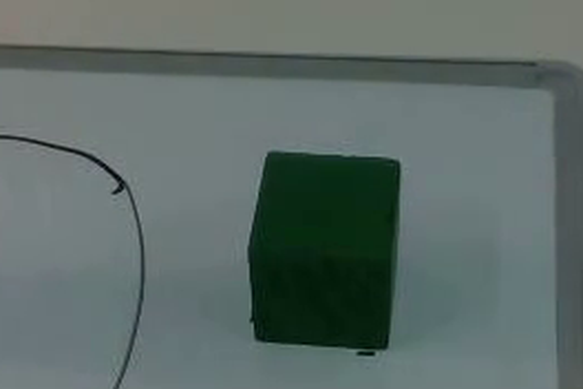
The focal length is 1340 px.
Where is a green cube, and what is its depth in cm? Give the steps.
Pixel: (327, 208)
Edge pixels: (316, 343), (328, 156)
Apparent size = √((328 − 316)² + (343 − 156)²) = 187 px
Actual size ≈ 6.7 cm
Depth = focal length × actual size ÷ apparent size = 1340 × 6.7 ÷ 187 = 48.0 cm
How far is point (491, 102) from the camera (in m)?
0.575
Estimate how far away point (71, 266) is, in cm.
51.7
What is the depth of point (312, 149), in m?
0.559
